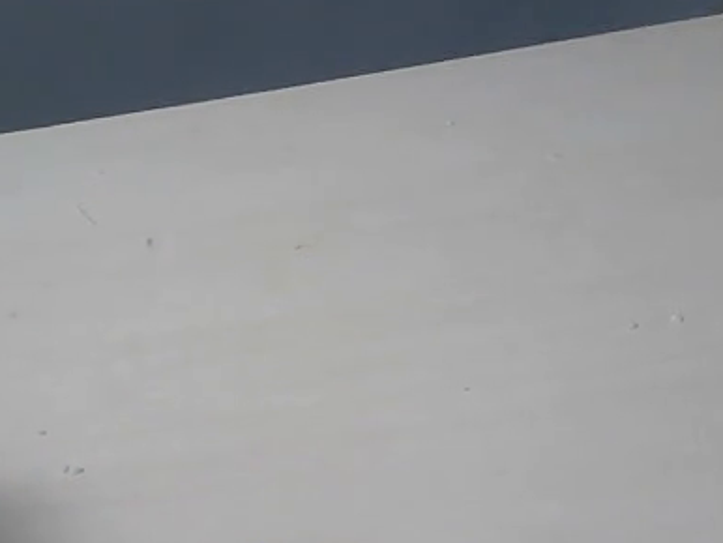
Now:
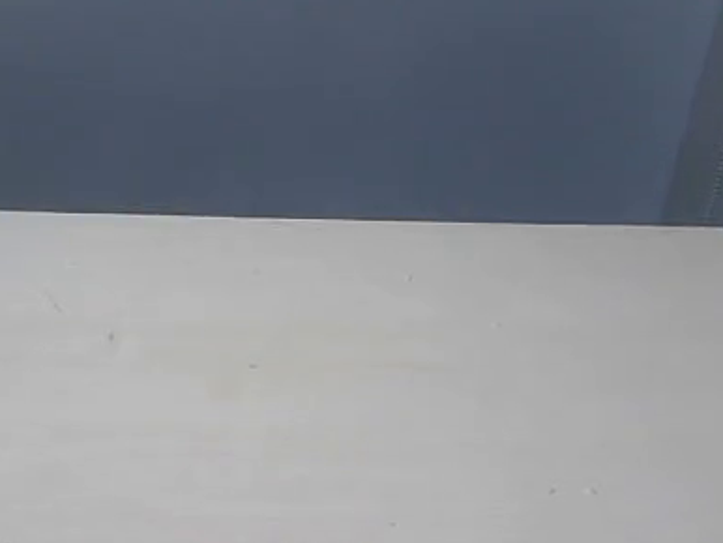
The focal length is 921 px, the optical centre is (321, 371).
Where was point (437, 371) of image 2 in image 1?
[494, 219]
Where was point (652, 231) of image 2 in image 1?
[715, 21]
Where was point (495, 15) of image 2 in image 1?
out of view
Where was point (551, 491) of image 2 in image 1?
[634, 326]
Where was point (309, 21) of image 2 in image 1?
out of view
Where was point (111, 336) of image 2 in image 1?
[149, 241]
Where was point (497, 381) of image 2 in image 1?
[560, 218]
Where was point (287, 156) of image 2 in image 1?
[305, 17]
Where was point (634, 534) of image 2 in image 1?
out of view
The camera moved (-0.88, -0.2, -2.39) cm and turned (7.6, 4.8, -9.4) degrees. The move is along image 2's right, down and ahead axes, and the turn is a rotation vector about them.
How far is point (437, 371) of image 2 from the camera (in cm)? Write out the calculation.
Match in image 1: (494, 219)
Lens distortion: small
Corrected for the turn = (494, 219) rotated by (-7.6, -4.8, 9.4) degrees = (426, 366)
Shift in x = 426 - 437 = -11 px
Pixels from centre = 426 - 321 = 105 px
Depth = (focal length × move right - pixels from centre × move ahead) / shift = (921 × (-0.88) - 105 × (-2.39)) / (-11) = (-810.48 - (-250.95)) / (-11) = -559.53 / (-11) = 50.9 cm
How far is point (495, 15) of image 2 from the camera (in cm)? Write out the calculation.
Match in image 1: out of view, so can't triangulate
Depth by eye ≈ 83.5 cm
